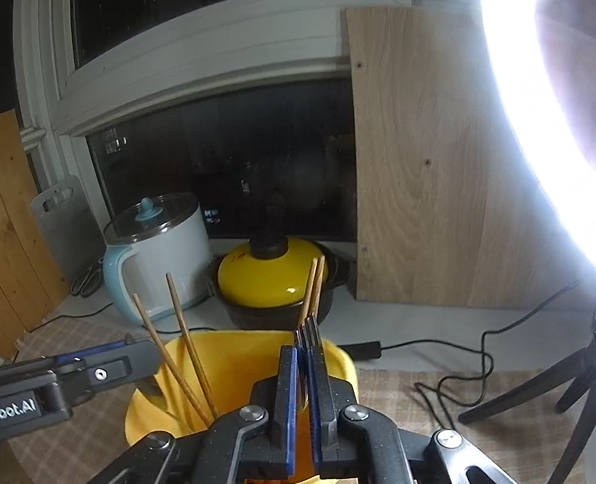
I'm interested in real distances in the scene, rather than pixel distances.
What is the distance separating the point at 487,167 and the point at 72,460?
24.93 inches

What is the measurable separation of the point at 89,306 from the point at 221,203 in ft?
1.13

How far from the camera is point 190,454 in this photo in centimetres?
6.1

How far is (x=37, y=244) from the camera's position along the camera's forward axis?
463 mm

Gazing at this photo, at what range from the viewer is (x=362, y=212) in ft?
1.28

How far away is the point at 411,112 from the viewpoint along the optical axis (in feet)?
1.06

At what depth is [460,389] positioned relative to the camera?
278mm

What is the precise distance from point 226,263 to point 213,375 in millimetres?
200

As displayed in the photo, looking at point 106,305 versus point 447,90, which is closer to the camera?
point 447,90

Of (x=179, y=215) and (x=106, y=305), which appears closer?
(x=179, y=215)

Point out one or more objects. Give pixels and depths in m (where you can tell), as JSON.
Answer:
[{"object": "holder", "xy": [240, 359], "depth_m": 0.215}, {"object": "tripod", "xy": [587, 375]}, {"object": "metal fork", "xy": [307, 331], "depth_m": 0.129}]

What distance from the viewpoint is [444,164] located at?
1.100ft

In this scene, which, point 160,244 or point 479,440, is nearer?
point 479,440

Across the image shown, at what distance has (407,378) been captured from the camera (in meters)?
0.31

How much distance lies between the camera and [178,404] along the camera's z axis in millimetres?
193

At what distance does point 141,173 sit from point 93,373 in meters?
0.58

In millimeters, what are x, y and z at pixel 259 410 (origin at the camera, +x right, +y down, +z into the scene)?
(-11, 48, 76)

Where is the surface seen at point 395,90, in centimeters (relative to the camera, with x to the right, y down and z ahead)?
(11.6, -18.5, 31.8)
